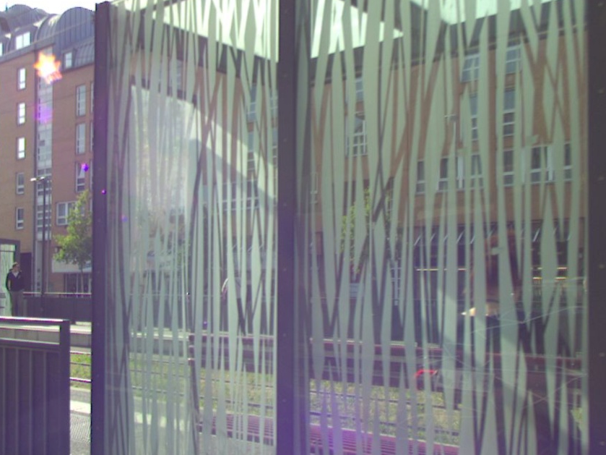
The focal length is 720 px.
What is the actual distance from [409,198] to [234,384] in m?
8.58

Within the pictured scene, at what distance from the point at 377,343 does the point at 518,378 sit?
894cm

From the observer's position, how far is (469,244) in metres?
2.99

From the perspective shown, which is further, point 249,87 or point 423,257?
point 249,87

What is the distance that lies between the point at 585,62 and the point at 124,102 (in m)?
2.15

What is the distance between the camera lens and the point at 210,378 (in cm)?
1174

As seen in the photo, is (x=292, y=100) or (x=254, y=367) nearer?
(x=292, y=100)

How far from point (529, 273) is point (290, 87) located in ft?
3.97

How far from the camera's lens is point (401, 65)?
9.45 feet

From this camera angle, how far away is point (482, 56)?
9.25ft

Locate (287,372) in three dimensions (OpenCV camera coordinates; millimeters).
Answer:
(-303, 2464, 12653)

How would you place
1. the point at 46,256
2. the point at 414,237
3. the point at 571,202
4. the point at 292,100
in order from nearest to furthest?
the point at 571,202, the point at 414,237, the point at 292,100, the point at 46,256

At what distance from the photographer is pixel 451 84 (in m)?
2.85

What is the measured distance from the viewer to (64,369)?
40.7 feet

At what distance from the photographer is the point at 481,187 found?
278 cm

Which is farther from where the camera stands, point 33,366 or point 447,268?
point 33,366

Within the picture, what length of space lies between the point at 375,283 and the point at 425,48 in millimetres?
885

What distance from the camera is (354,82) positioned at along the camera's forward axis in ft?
10.2

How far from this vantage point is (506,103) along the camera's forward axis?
274 centimetres

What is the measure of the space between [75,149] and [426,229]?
51.9 meters

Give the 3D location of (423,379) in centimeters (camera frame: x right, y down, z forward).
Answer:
(186, 237, 1198)

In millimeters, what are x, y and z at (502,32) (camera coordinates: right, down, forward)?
(669, -650, 2726)

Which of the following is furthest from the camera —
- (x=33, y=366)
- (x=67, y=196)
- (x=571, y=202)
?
(x=67, y=196)
